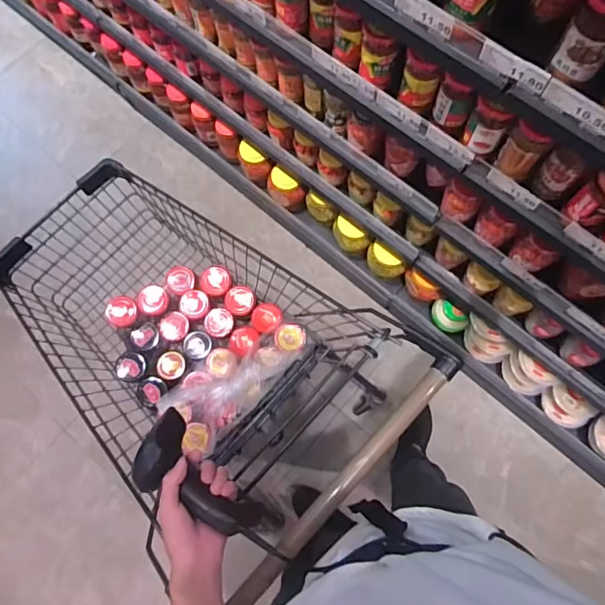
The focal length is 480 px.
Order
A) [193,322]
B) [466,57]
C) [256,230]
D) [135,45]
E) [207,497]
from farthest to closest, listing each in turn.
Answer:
1. [256,230]
2. [135,45]
3. [193,322]
4. [466,57]
5. [207,497]

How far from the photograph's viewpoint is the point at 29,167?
1711mm

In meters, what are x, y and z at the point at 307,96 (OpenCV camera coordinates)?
(0.011, -0.441, 1.037)

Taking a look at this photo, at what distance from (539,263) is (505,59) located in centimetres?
41.7

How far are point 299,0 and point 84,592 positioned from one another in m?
1.50

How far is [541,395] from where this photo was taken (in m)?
1.25

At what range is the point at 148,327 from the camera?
3.386ft

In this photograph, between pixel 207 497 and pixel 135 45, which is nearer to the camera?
pixel 207 497

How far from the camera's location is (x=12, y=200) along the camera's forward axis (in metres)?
1.68

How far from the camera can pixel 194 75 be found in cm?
134.0

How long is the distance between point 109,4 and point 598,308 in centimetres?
146.1

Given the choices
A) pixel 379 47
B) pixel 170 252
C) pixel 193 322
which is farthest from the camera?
pixel 170 252

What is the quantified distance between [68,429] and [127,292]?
536mm

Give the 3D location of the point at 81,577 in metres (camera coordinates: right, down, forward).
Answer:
(-0.602, 0.751, 1.318)

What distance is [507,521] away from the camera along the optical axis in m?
1.34

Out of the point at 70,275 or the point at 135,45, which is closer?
the point at 70,275

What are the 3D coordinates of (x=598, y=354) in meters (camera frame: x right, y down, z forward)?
(0.604, 0.105, 0.986)

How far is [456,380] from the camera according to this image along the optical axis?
57.46 inches

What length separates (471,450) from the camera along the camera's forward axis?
1400mm

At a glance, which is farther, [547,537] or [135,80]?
[135,80]

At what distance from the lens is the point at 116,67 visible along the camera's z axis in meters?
1.57

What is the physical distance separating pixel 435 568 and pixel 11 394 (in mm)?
1500

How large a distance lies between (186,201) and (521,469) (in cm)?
139.5
